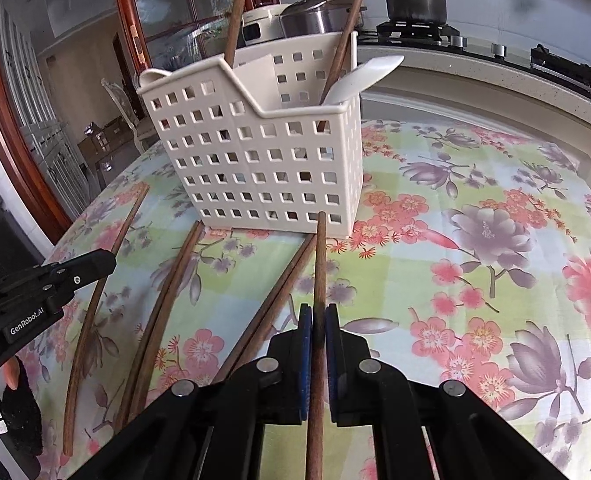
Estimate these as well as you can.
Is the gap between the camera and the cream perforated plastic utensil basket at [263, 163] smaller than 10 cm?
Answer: nope
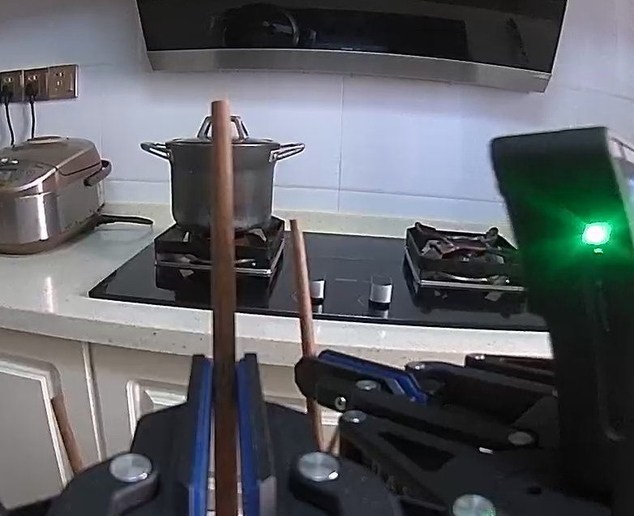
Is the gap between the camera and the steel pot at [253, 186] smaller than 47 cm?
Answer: nope
